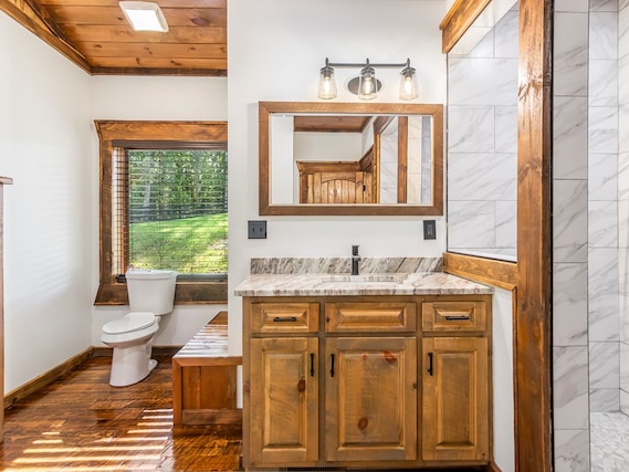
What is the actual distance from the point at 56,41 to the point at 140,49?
1.90 ft

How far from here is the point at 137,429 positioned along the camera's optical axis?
2134mm

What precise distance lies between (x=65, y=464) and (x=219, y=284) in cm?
173

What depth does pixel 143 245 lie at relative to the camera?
340 cm

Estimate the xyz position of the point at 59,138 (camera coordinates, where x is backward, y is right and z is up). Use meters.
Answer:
(-2.87, -1.98, 0.76)

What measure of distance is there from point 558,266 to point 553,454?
2.23ft

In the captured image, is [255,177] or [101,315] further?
[101,315]

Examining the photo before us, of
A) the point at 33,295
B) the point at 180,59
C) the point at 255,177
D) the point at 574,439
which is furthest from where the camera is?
the point at 180,59

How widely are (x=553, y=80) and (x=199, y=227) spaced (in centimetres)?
290

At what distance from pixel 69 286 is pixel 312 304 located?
241 centimetres

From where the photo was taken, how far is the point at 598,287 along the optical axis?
7.14ft

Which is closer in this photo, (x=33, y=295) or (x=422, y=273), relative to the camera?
(x=422, y=273)

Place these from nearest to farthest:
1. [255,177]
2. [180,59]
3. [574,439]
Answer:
[574,439]
[255,177]
[180,59]

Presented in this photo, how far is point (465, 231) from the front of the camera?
2.22 metres

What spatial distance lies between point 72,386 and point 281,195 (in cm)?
214

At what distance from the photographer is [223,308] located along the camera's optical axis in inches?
133

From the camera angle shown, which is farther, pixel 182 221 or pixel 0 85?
pixel 182 221

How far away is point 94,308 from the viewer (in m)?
3.33

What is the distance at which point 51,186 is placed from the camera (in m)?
2.79

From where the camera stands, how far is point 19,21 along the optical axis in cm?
244

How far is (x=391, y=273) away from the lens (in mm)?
2228

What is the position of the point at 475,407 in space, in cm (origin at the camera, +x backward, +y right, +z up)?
(-166, 73, -77)

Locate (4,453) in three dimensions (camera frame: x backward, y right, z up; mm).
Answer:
(-1906, -1596, -1123)
